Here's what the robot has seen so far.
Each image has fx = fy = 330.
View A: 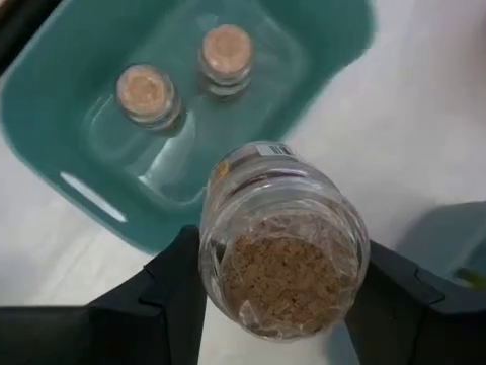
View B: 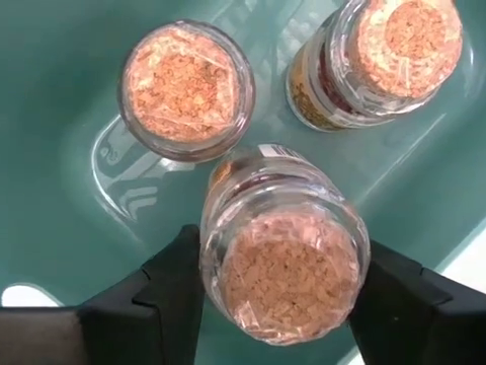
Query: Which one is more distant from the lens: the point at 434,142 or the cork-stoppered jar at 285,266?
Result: the point at 434,142
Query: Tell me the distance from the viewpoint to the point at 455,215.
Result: about 12.0 centimeters
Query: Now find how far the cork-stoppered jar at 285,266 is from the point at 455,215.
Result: about 8.7 centimeters
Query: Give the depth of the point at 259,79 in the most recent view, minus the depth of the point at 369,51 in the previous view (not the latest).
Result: -14.0 centimeters
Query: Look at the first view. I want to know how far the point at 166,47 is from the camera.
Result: about 25.3 centimeters
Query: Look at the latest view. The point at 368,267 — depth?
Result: about 7.8 centimeters
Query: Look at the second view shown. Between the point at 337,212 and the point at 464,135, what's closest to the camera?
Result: the point at 337,212
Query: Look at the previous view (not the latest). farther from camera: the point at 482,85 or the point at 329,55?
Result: the point at 482,85
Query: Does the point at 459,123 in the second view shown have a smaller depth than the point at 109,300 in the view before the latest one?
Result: no
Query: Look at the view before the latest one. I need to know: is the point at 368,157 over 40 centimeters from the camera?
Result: no
